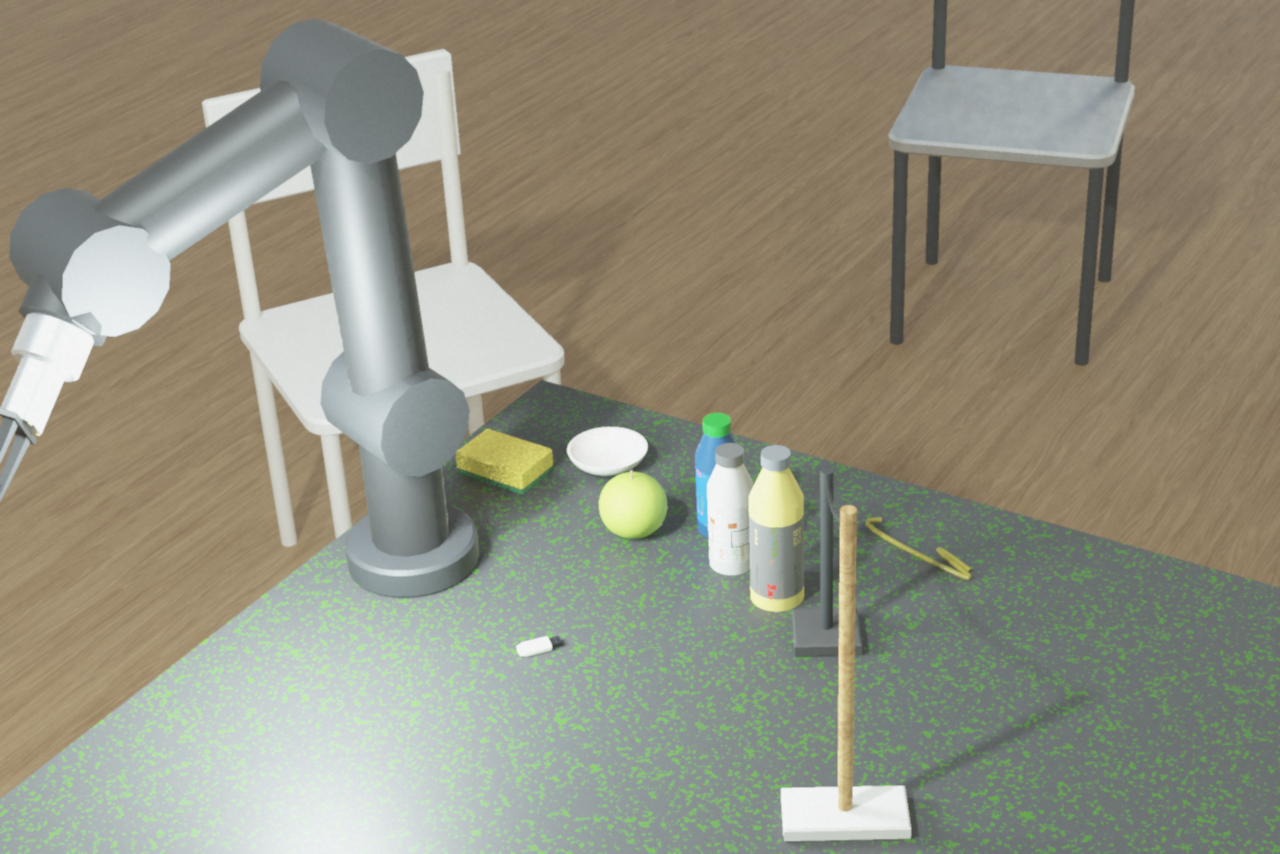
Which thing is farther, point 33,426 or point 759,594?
point 759,594

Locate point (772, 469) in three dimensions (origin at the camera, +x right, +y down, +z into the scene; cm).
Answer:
(13.4, 4.3, 201.1)

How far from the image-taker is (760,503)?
202.7 centimetres

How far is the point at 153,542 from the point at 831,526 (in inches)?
78.19

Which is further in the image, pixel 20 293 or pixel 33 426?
pixel 20 293

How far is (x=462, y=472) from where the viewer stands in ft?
7.68

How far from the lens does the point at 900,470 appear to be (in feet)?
12.23

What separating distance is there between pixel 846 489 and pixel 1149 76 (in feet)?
11.24

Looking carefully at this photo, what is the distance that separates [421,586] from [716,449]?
1.139 feet

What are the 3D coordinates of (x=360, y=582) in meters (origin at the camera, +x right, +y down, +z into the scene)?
(-0.301, 0.168, 2.149)

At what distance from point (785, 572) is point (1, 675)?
1.76 metres

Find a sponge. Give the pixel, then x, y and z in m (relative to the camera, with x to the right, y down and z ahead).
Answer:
(504,461), at (-0.157, 0.040, 2.308)

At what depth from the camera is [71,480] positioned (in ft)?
12.56

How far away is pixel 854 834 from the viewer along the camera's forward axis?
5.843 feet

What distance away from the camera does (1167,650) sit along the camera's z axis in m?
2.00

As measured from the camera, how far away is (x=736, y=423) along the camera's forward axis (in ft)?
12.80

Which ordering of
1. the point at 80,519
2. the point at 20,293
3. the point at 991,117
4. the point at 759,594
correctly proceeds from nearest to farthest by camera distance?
the point at 759,594 → the point at 80,519 → the point at 991,117 → the point at 20,293

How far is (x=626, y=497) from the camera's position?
2.17 m
